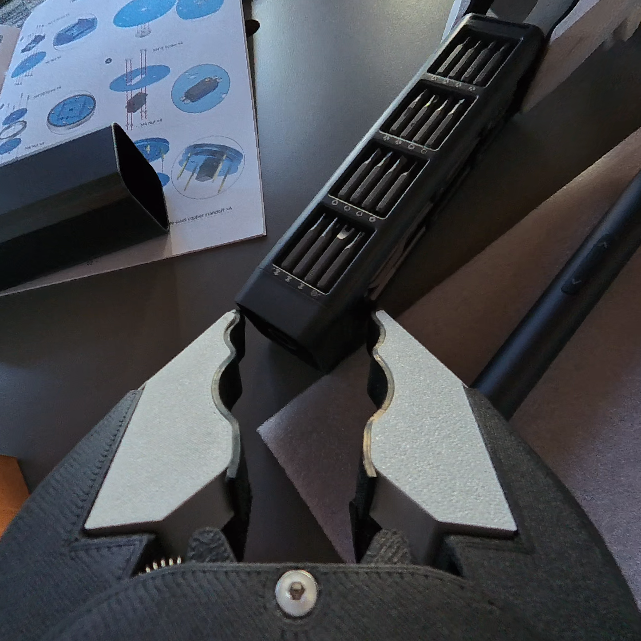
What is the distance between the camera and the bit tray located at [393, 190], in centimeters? Around 14.1 centimeters.
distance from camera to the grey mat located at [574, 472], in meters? Around 0.123 meters.
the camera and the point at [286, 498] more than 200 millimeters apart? no
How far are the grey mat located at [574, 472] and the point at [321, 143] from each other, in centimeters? Close to 19.8 centimeters.
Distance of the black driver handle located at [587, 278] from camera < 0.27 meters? yes
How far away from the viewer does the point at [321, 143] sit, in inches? Depth: 8.4 inches.
